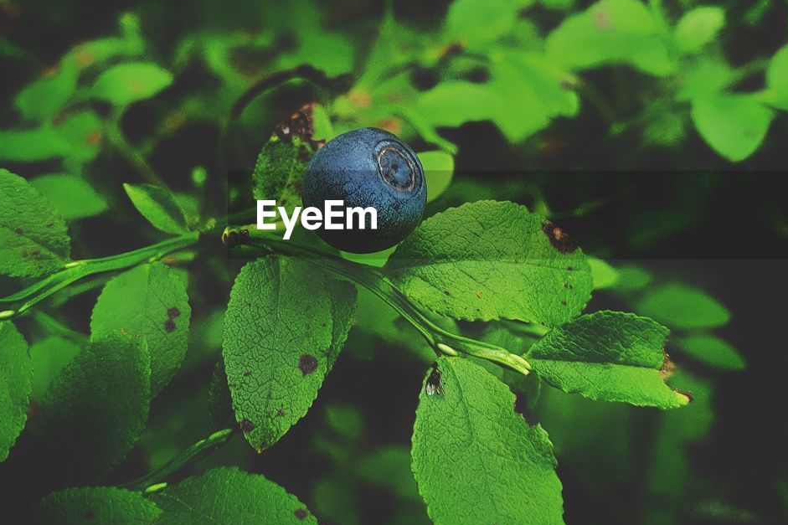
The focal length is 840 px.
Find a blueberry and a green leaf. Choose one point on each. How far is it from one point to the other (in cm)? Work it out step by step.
Blueberry: pixel (368, 187), depth ≈ 5.2 cm
Green leaf: pixel (492, 265), depth ≈ 5.3 cm
Gap in the image plane ≈ 0.9 cm
Depth gap = 5.3 - 5.2 = 0.1 cm
Straight-line distance = √(gap in the image plane² + depth gap²) = √(0.9² + 0.1²) = 0.9 cm
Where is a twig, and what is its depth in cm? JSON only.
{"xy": [391, 298], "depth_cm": 5.5}
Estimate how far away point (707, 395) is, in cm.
7.5
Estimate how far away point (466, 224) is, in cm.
5.3
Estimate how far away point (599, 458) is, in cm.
7.3
